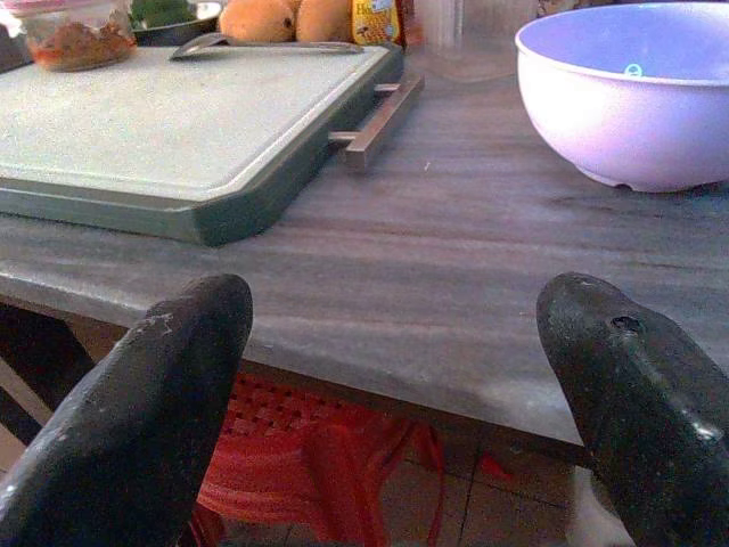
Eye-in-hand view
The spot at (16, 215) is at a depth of 0.262 m.
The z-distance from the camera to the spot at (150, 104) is 0.341 m.
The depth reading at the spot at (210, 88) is 0.359 m.
